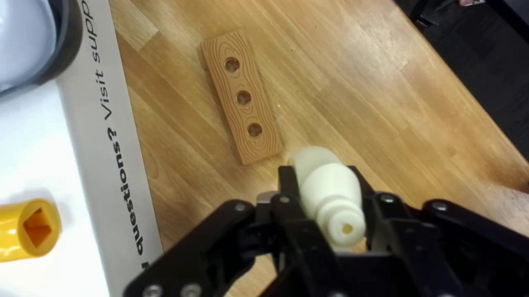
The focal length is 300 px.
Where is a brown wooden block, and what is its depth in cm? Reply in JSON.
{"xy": [226, 50], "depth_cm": 26.3}
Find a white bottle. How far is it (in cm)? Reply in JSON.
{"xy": [327, 180], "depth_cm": 13.5}
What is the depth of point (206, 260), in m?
0.09
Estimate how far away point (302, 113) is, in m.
0.28
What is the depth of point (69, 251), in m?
0.17
